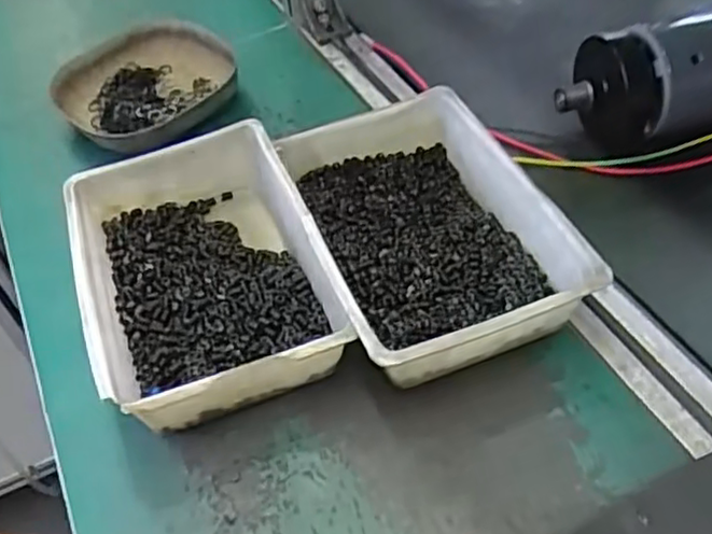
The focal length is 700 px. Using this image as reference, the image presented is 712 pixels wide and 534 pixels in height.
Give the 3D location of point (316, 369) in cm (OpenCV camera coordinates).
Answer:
(-2.2, 5.7, 38.7)

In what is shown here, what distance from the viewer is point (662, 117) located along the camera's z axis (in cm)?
47.3

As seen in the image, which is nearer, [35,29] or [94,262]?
[94,262]

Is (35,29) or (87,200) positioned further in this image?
(35,29)

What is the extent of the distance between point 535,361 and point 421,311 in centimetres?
7.1

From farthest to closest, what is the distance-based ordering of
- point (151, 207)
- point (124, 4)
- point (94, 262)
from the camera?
point (124, 4)
point (151, 207)
point (94, 262)

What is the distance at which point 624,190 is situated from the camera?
0.47 meters

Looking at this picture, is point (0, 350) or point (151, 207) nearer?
point (151, 207)

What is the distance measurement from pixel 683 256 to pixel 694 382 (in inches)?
3.46

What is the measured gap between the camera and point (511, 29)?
64.9 cm

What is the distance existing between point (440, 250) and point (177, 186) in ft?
0.63

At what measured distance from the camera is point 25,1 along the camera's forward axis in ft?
2.58

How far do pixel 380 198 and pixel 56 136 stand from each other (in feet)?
0.91

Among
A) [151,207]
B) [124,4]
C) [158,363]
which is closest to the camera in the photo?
[158,363]

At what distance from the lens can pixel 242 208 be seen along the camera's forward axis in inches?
19.99

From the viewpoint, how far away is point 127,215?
1.604 ft

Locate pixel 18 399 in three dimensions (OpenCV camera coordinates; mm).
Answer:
(-391, 154, 810)

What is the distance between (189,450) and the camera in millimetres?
386

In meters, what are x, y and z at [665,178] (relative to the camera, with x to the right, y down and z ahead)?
(0.210, -0.060, 0.475)

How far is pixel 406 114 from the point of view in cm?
48.3

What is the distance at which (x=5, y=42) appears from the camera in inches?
33.05

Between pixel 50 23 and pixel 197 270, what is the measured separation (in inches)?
20.12

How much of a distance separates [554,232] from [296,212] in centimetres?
15.4
